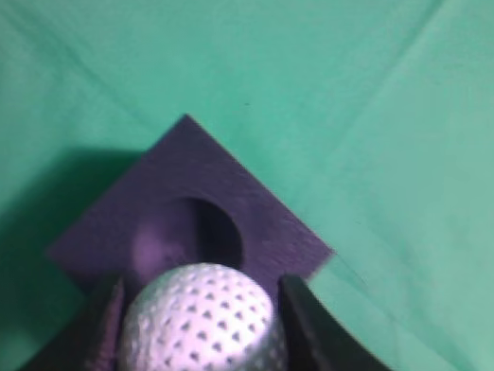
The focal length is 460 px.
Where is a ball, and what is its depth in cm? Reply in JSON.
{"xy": [204, 354], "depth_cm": 9.3}
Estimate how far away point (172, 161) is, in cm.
18.9
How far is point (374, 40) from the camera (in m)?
0.284
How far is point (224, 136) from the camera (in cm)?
27.6
